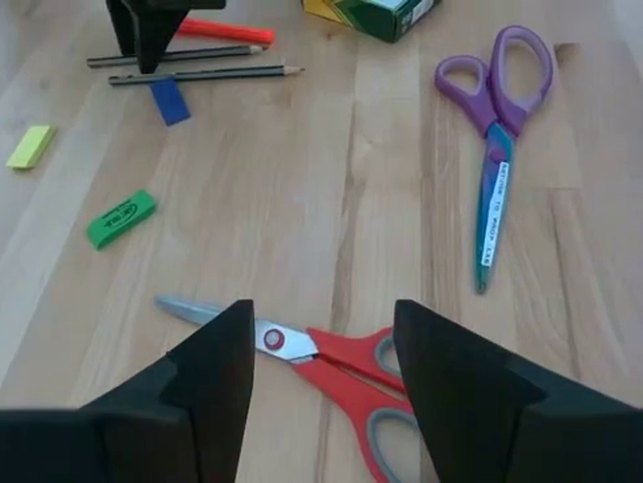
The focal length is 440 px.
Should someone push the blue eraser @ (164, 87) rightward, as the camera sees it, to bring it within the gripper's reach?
yes
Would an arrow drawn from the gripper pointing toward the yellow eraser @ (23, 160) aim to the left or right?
left
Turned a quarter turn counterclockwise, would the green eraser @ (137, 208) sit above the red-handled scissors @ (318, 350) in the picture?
no
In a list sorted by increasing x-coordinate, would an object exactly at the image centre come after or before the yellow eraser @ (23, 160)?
after
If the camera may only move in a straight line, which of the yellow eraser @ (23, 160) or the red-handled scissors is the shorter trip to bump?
the red-handled scissors
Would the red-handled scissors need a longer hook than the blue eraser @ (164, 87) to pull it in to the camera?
no
